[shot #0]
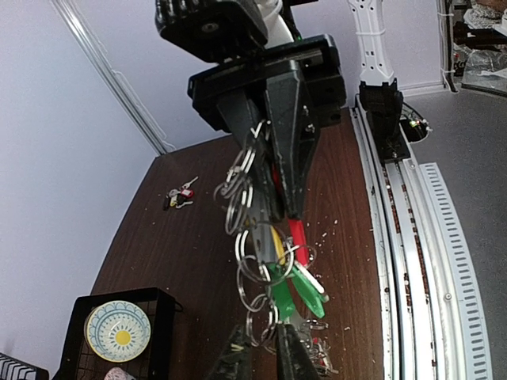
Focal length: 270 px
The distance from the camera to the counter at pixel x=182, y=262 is 54.9 cm.
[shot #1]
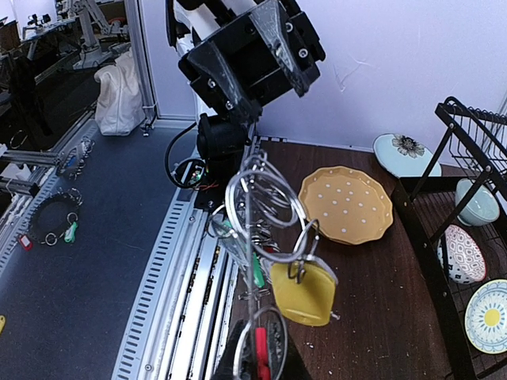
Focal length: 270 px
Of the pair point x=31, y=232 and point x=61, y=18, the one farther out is point x=61, y=18.
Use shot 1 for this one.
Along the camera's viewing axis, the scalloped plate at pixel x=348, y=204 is 51.6 cm out.
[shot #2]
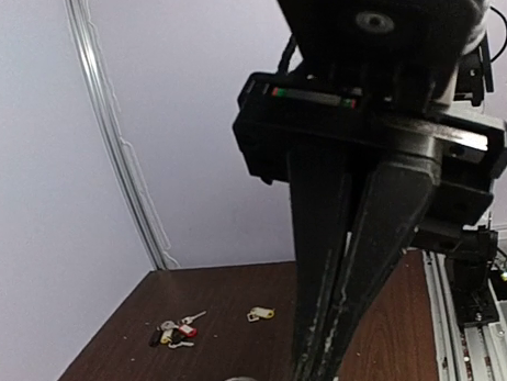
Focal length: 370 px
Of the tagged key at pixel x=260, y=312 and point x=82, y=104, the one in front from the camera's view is the tagged key at pixel x=260, y=312.
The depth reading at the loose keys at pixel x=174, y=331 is 68.8 cm.
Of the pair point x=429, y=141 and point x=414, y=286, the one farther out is point x=414, y=286.
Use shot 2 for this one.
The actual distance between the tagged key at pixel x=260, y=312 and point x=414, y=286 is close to 29.5 cm.
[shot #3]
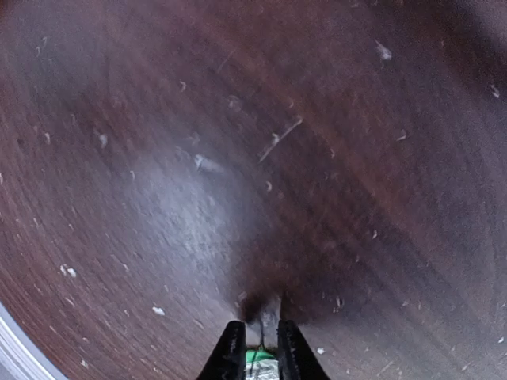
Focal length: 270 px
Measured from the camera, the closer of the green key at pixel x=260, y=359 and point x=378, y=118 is point x=378, y=118.
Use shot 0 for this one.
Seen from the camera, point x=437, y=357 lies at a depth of 26.0 cm.
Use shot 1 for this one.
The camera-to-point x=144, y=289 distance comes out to 39.0 cm.
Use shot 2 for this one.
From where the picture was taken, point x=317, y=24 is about 6.4 cm away.
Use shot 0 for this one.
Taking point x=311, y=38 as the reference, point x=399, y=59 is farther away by 47.2 cm.
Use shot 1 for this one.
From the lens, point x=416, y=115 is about 62.3 cm away.
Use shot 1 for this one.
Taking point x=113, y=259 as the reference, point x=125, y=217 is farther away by 6.4 cm.
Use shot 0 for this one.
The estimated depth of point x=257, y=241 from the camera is 9.5 cm.
